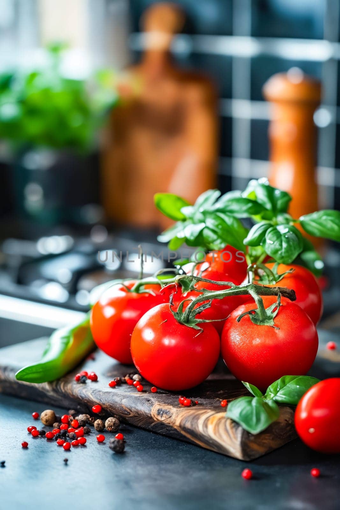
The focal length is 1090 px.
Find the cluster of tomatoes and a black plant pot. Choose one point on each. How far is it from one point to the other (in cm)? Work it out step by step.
Cluster of tomatoes: at (225, 336), depth ≈ 76.5 cm
Black plant pot: at (57, 185), depth ≈ 155.8 cm
Gap across the image ≈ 25.4 cm
Depth gap = 155.8 − 76.5 = 79.3 cm
Straight-line distance = √(gap across the image² + depth gap²) = √(25.4² + 79.3²) = 83.3 cm
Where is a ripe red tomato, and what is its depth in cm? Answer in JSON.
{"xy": [269, 344], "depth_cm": 74.9}
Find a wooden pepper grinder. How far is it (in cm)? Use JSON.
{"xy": [293, 137], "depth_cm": 135.8}
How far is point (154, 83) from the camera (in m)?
1.523
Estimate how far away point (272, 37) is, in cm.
141.1
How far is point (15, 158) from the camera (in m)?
1.612
